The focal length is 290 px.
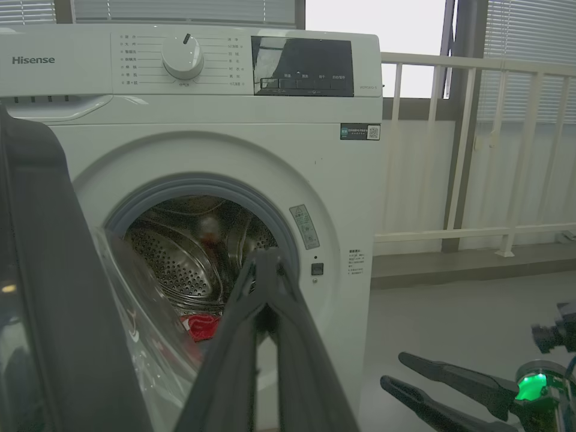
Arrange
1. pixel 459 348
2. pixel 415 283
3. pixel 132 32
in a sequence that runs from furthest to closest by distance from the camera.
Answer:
1. pixel 415 283
2. pixel 459 348
3. pixel 132 32

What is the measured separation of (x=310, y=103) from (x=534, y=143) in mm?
1594

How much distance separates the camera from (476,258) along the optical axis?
155.4cm

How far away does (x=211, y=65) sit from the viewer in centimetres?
41.6

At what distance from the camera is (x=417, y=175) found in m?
1.512

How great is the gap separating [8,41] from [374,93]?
0.510 metres

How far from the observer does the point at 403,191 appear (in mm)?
1513

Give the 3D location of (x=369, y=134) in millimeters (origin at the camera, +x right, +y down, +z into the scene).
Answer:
(126, -127, 469)

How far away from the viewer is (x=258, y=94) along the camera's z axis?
0.431 metres

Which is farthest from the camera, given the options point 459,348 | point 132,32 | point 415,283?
point 415,283

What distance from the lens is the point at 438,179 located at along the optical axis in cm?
151.7

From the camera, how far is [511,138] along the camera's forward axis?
4.895 feet

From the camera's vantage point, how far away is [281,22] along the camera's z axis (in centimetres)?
120.1

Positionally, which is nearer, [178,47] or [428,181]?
[178,47]

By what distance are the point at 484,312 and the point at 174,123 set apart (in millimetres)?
1421

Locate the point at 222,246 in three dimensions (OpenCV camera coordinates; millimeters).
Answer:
(-194, 90, 852)

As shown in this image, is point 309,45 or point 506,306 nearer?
point 309,45

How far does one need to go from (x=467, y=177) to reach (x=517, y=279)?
22.30 inches

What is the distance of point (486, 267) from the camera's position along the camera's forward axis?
1459 millimetres

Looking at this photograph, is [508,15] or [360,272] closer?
[360,272]

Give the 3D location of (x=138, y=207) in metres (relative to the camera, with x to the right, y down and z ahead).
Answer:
(-0.227, -0.012, 0.430)

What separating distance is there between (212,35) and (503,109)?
5.124 feet

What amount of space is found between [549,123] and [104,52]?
189.8 centimetres
